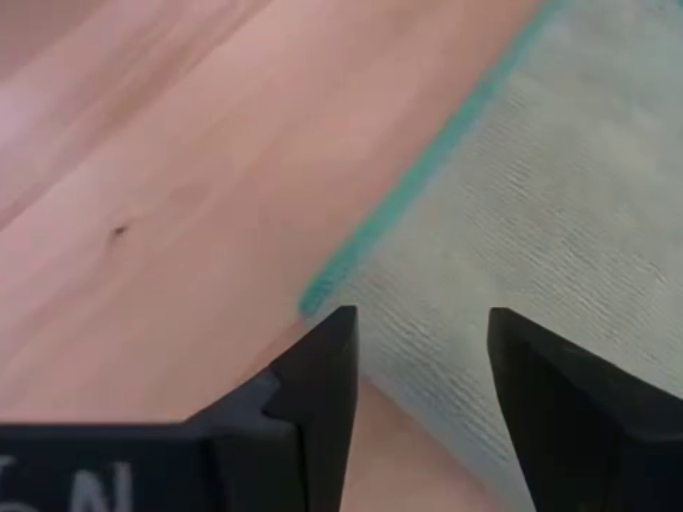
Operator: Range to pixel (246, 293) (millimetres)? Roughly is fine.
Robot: about 149 mm
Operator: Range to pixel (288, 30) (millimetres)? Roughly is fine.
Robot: about 173 mm
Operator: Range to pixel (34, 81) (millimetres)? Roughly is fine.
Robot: about 169 mm
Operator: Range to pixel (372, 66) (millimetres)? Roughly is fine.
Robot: about 168 mm
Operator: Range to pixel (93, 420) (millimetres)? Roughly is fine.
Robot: about 141 mm
